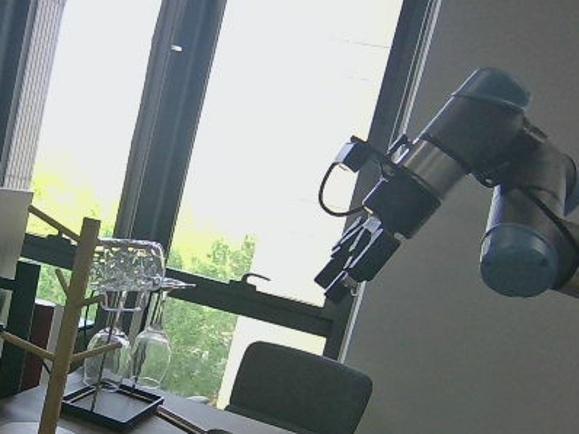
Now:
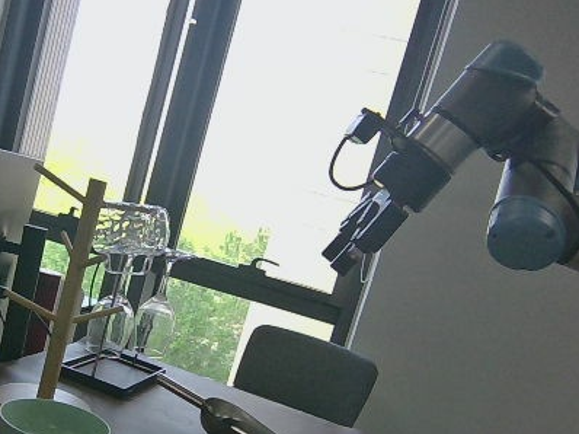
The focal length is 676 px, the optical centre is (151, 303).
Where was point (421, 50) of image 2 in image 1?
[402, 63]
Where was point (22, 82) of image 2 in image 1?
[6, 104]
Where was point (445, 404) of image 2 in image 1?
[441, 414]
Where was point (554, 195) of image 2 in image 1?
[545, 222]
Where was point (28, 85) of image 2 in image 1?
[12, 107]
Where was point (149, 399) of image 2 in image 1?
[149, 431]
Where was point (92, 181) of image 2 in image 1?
[86, 220]
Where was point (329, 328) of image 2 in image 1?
[321, 341]
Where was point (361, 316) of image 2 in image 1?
[354, 329]
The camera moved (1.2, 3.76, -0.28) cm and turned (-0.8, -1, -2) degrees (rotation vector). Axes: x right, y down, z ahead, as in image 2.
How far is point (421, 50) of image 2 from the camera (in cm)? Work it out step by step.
Match in image 1: (402, 63)
Lens distortion: small
Corrected for the turn = (402, 63) rotated by (0.8, 1, 2) degrees = (425, 60)
Shift in y = 60 - 50 = 10 px
Pixels from centre = 60 - 303 = -243 px
Depth = (focal length * move down - pixels from centre * move ahead) / shift = (676 * 3.76 - (-243) * (-0.28)) / 10 = (2541.76 - 68.04) / 10 = 2473.72 / 10 = 247.4 cm
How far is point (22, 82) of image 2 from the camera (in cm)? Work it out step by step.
Match in image 1: (6, 104)
Lens distortion: small
Corrected for the turn = (6, 104) rotated by (0.8, 1, 2) degrees = (25, 90)
Shift in y = 90 - 82 = 8 px, too small to triangulate
Depth by eye: about 307.4 cm
